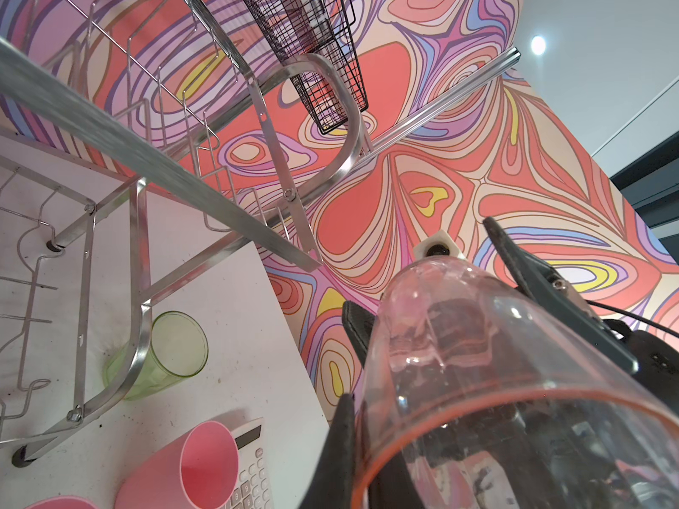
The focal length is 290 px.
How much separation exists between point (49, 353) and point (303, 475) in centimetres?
47.0

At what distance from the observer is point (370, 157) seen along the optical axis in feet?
2.94

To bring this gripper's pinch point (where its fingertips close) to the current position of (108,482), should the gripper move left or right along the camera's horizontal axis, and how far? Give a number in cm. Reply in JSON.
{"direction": "left", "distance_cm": 25.1}

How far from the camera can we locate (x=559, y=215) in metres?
0.70

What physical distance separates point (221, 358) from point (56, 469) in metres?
0.26

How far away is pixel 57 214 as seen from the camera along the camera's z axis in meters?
0.42

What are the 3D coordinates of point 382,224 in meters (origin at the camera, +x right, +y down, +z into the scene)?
(0.133, -0.085, 0.854)

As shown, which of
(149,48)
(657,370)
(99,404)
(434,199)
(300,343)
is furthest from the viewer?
(300,343)

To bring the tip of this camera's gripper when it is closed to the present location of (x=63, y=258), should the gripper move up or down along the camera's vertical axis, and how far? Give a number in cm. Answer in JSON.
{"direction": "up", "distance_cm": 4.6}

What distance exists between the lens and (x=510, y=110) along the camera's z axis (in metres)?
0.79

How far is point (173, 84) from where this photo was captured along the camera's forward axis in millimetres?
497

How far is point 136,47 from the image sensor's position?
43.0 centimetres

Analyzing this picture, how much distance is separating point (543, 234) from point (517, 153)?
0.22 m

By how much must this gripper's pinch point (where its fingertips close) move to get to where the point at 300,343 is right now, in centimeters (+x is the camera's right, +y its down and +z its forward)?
(-12.2, 20.6, 79.4)

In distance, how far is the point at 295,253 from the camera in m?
0.18

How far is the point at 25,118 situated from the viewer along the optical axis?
0.44 metres

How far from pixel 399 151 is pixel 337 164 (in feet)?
2.29

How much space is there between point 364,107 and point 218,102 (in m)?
0.29

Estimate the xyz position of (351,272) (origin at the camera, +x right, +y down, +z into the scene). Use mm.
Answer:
(40, 52, 865)

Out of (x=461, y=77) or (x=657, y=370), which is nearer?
(x=657, y=370)

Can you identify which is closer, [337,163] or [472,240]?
[337,163]

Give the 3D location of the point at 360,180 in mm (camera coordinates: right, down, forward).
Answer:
(70, -222, 899)

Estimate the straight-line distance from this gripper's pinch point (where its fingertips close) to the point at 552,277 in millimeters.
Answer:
124

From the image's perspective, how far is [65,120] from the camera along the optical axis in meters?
0.08

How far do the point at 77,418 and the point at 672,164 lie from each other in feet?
9.15

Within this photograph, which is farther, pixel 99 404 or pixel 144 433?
pixel 144 433

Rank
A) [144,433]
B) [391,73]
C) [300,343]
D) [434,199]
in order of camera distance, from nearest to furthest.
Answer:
[144,433]
[391,73]
[434,199]
[300,343]
